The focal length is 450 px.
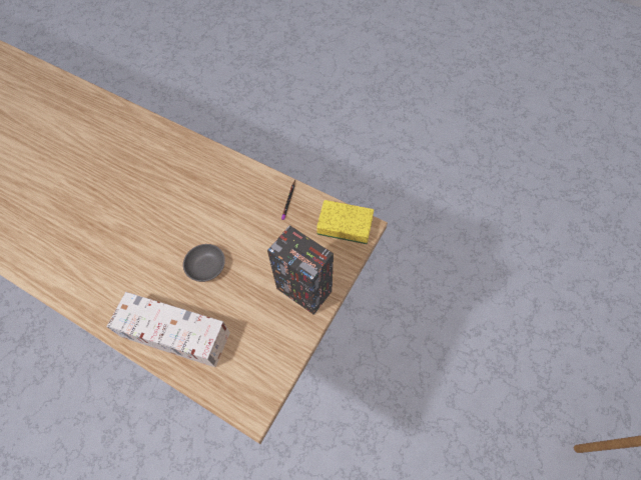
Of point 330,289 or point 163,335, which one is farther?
point 330,289

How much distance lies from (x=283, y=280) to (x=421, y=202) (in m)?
1.39

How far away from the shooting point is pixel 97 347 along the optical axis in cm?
179.4

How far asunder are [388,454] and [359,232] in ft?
3.37

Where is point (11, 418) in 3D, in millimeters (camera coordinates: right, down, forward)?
(-1149, 665, 1671)

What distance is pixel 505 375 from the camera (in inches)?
68.15

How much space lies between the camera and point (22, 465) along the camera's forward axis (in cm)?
159.6

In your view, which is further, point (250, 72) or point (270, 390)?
point (250, 72)

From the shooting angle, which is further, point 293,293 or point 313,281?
point 293,293

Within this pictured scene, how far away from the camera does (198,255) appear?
96.6 cm

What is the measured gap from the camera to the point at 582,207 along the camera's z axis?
2089 millimetres

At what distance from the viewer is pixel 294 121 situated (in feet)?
7.72

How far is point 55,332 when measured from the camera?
182.5cm

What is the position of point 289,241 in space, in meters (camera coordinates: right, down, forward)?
(-0.053, 0.003, 0.786)

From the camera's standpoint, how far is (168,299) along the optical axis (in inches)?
36.50

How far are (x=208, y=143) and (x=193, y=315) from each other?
0.48 metres

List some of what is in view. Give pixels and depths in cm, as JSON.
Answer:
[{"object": "box", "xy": [169, 329], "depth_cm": 82.5}, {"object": "bowl", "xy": [203, 262], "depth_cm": 96.2}, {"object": "sponge", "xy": [345, 222], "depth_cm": 97.2}]

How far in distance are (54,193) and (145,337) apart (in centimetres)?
48.2
